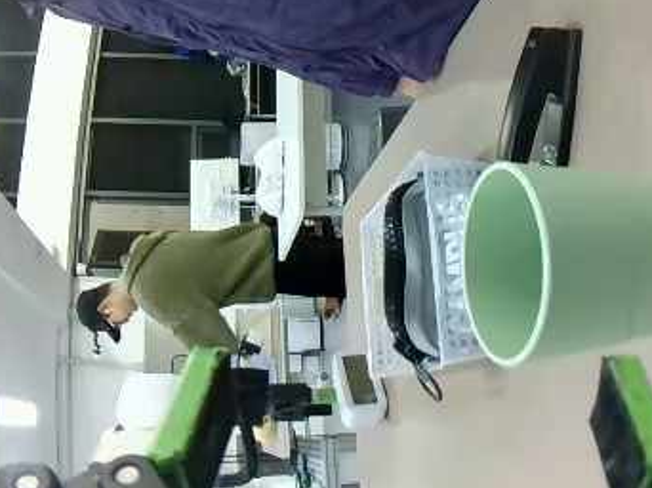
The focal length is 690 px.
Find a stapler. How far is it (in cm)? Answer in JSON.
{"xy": [544, 92], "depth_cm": 51.7}
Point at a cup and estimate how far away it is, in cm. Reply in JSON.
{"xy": [630, 265], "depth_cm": 25.7}
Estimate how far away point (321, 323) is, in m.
4.86
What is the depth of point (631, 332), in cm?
27.4
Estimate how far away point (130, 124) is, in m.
5.25
